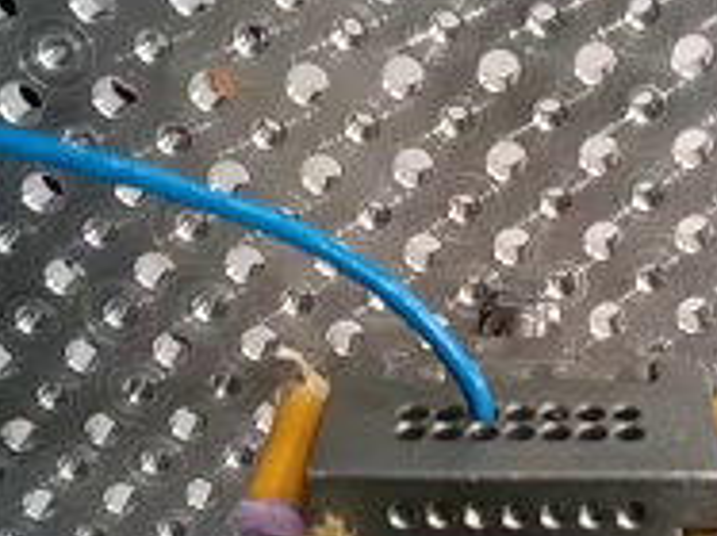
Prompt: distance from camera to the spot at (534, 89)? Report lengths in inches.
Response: Approximately 9.3 inches.

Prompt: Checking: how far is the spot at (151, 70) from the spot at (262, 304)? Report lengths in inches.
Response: Around 2.2 inches, point to point.

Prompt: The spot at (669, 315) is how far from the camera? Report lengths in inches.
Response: Roughly 10.0 inches.

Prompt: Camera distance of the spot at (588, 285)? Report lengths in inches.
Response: Approximately 10.0 inches.

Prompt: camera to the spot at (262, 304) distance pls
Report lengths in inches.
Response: I'd estimate 10.4 inches.

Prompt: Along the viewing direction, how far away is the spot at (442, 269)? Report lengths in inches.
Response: Its depth is about 10.1 inches.

